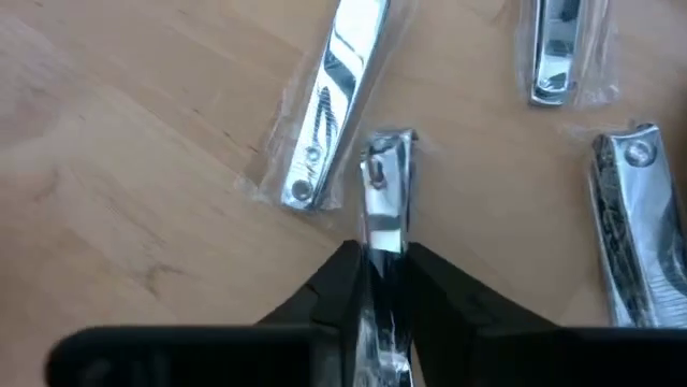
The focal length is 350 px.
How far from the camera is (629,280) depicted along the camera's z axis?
90 millimetres

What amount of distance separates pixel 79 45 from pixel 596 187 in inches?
6.21

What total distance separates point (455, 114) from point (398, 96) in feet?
0.06

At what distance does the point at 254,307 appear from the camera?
0.313 ft

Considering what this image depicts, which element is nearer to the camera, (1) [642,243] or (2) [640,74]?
(1) [642,243]

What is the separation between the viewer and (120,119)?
0.331ft

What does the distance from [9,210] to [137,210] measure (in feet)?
0.11

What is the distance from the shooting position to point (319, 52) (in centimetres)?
10.7

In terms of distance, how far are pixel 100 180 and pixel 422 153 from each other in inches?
3.68

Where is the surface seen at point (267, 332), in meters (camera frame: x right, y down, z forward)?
(-0.008, 0.014, 0.035)

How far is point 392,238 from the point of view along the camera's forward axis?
89 millimetres

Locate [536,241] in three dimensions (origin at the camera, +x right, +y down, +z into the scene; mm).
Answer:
(54, 13, 97)

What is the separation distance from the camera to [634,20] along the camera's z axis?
0.11 m

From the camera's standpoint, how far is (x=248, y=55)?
10.6 centimetres

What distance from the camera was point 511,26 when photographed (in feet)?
0.36
